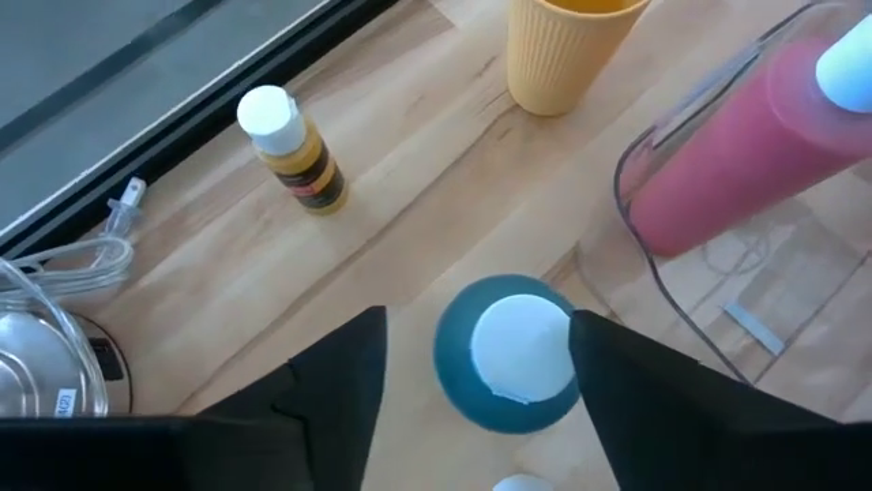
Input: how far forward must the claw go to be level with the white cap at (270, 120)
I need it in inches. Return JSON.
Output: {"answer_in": 4.5}
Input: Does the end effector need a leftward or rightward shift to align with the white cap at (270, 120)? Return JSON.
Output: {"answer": "left"}
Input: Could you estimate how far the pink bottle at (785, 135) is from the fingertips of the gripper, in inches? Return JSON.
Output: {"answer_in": 5.4}
